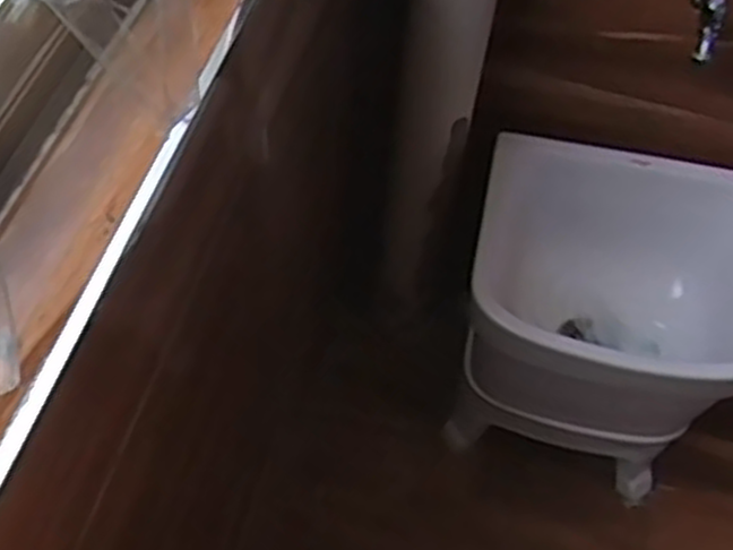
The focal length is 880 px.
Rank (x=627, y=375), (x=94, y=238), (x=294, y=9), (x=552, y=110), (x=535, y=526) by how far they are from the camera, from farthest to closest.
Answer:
1. (x=535, y=526)
2. (x=552, y=110)
3. (x=627, y=375)
4. (x=294, y=9)
5. (x=94, y=238)

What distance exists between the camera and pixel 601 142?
1445mm

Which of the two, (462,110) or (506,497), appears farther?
(506,497)

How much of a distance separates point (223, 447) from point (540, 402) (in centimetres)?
52.0

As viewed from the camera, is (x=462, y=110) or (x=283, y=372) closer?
(x=462, y=110)

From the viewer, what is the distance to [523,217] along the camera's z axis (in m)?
1.46

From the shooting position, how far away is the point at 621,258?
1.46 metres

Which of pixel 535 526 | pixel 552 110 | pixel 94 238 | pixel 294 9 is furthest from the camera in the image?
pixel 535 526

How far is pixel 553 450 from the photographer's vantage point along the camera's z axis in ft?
5.11

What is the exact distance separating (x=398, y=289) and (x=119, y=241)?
1.01m

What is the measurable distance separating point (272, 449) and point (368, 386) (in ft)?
0.66

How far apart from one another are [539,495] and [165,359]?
0.68 m

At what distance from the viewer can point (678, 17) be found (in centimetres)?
128.8

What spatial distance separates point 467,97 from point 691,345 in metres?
0.55

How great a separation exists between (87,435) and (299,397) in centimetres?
93.2

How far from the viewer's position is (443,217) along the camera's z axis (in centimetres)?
147.3

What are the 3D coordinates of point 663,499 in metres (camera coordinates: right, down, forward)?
(0.510, 0.390, 1.607)

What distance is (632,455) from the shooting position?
1.50 meters

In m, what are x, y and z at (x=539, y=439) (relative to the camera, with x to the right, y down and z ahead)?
(0.283, 0.274, 1.513)

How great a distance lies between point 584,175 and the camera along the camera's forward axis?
1.43 meters

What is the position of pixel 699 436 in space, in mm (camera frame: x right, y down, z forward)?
(605, 295, 1704)

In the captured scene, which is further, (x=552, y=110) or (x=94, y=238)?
(x=552, y=110)

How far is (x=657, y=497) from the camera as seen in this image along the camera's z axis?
160.6 cm
